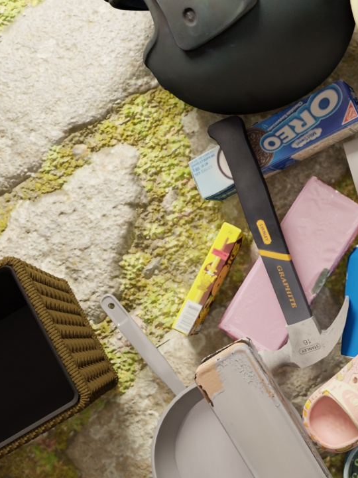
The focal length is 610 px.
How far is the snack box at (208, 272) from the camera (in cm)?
78.4
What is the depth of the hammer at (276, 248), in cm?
73.5
